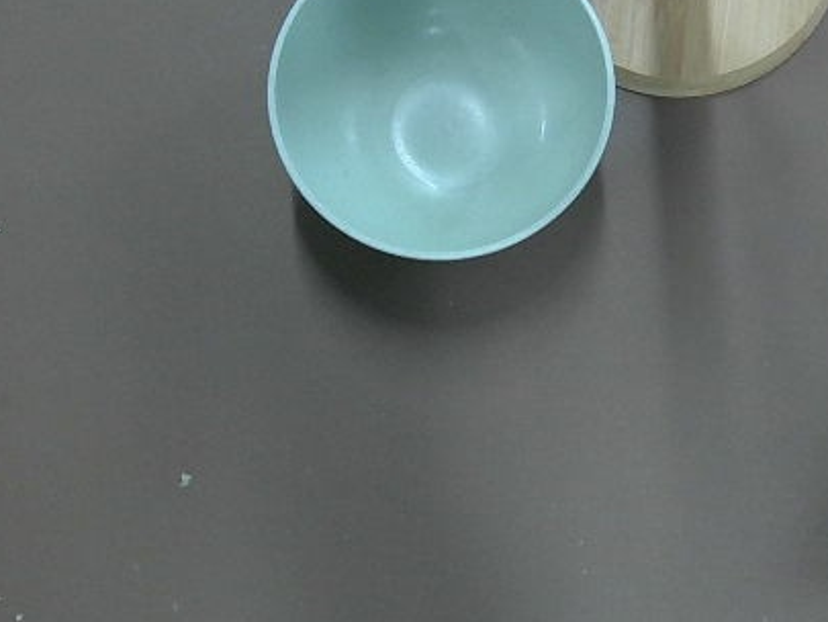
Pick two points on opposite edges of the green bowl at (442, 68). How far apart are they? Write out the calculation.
Real span ≈ 13.4 cm
Opposite edges: (268, 93), (614, 93)
Span in the image = 614 − 268 = 346 px
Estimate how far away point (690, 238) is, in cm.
41.7
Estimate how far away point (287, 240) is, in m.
0.417
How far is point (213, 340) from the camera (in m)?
0.411
